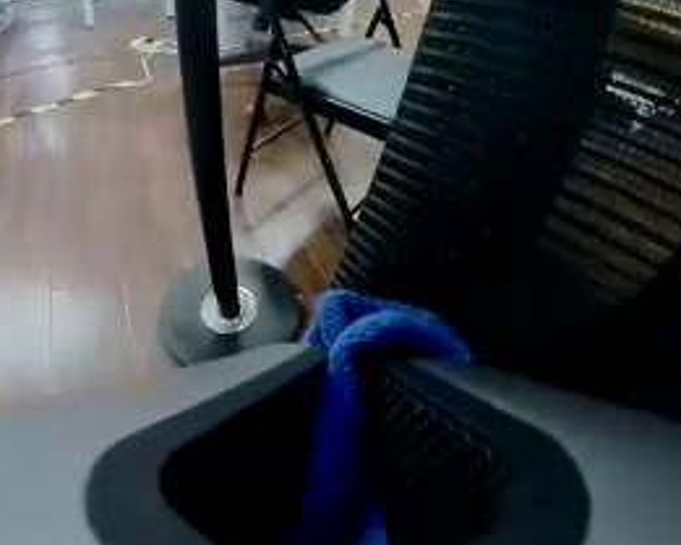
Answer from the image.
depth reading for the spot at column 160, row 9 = 2.06 m
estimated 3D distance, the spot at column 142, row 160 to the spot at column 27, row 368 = 0.70 m
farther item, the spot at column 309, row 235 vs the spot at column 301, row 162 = the spot at column 301, row 162
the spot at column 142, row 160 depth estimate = 1.12 m
